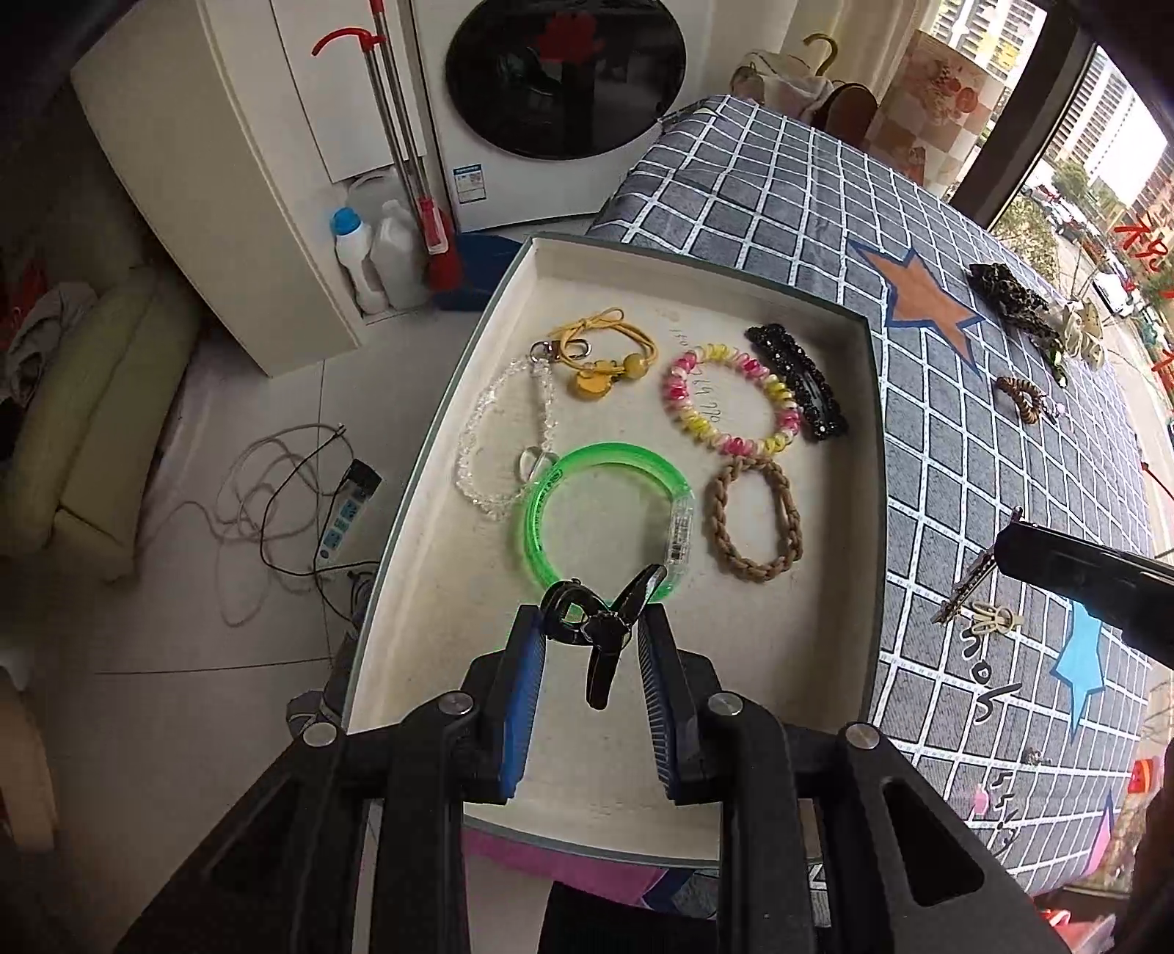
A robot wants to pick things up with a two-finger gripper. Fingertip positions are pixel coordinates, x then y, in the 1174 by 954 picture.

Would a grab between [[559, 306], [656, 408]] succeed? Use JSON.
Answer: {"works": true}

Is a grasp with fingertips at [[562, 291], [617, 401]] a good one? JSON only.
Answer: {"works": false, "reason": "slips"}

